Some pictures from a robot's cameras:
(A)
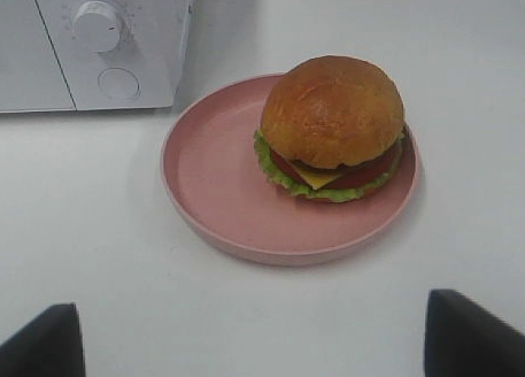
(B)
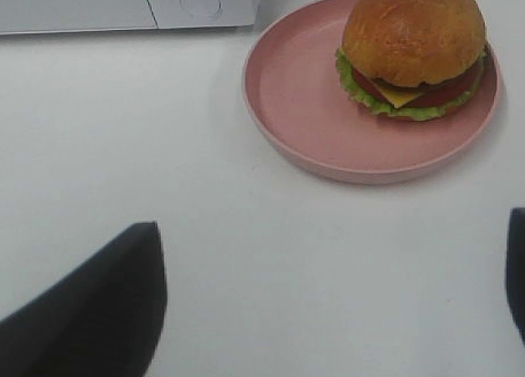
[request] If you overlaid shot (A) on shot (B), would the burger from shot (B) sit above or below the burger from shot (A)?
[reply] Above
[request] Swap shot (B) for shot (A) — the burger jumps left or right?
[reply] Left
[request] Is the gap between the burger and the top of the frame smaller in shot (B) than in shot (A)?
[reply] Yes
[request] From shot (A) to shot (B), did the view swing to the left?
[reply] Yes
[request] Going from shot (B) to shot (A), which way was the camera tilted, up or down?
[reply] Up
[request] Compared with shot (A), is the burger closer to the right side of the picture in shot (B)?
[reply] Yes
